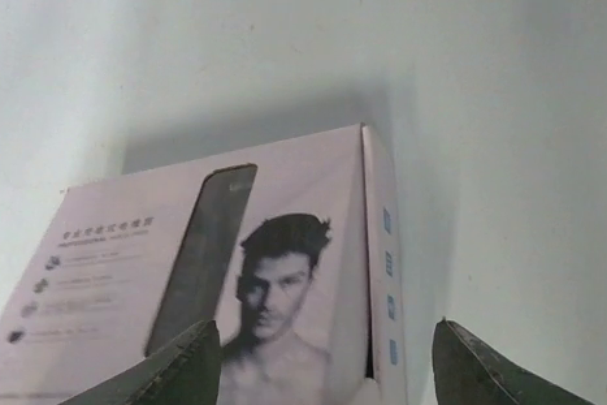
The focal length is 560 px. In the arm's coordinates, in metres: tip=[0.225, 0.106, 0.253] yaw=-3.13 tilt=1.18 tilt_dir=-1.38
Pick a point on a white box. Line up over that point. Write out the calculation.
White box: pixel (260, 250)
Spot straight below the gripper: (474, 379)
Error right in the picture ≈ -0.105 m
Error up in the picture ≈ 0.072 m
Picture right, in the arm's axes = (cos(yaw), sin(yaw)) = (cos(-3.13), sin(-3.13)) = (-1.000, -0.012)
Picture up, in the arm's axes = (-sin(yaw), cos(yaw)) = (0.012, -1.000)
Move = error right × picture right + error up × picture up = -0.105 × (-1.000, -0.012) + 0.072 × (0.012, -1.000) = (0.106, -0.071) m
Goal = tip + move = (0.225, 0.106) + (0.106, -0.071) = (0.331, 0.035) m
Distance to move = √(0.106² + (-0.071)²) = 0.128 m
Lined up before the move (within 0.02 m)? 0.128 ≥ 0.02, so no
